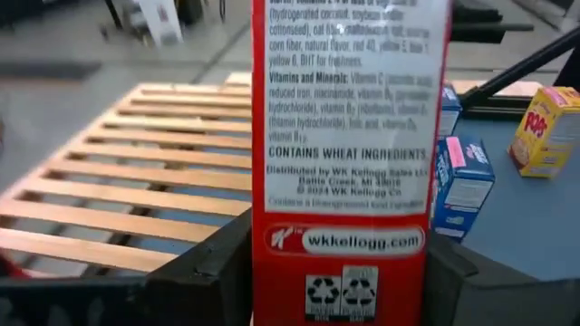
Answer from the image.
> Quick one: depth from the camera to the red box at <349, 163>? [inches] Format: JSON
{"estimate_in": 2.6}
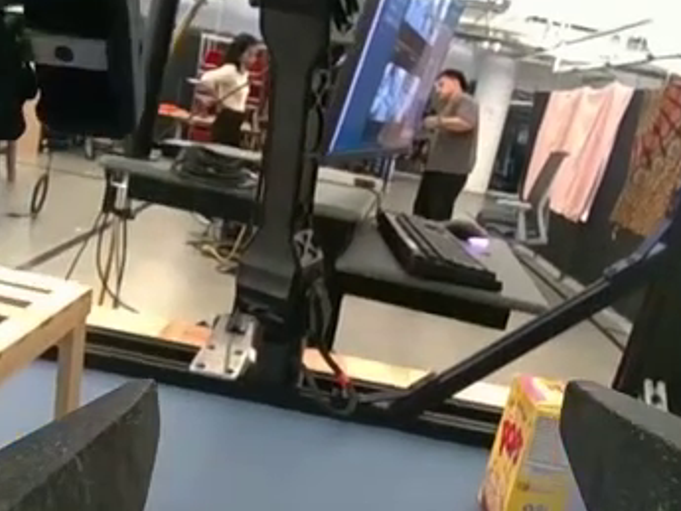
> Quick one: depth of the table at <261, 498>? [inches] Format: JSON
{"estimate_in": 19.5}
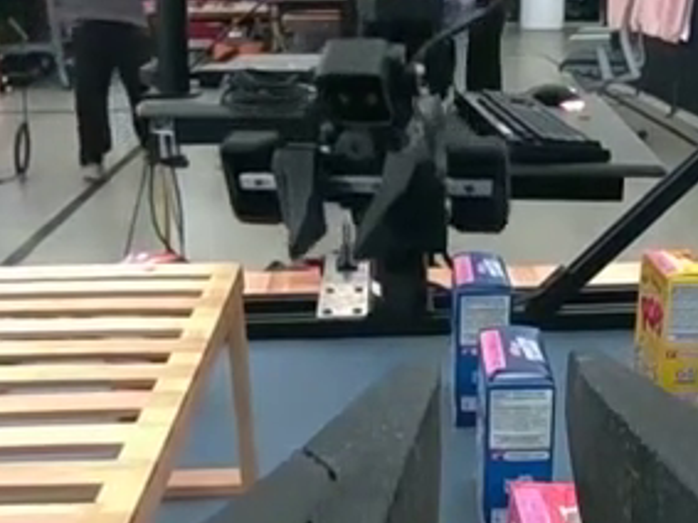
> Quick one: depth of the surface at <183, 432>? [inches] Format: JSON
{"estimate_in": 14.6}
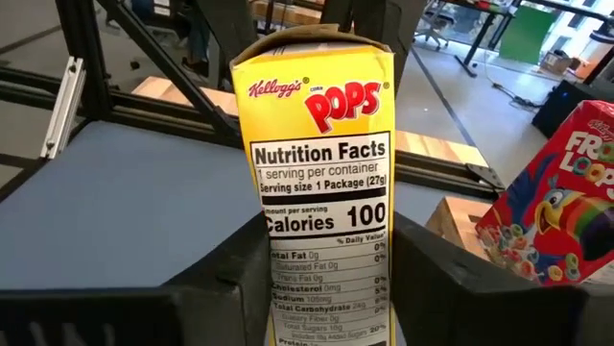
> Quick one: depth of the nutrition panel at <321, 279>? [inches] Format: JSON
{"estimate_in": 3.3}
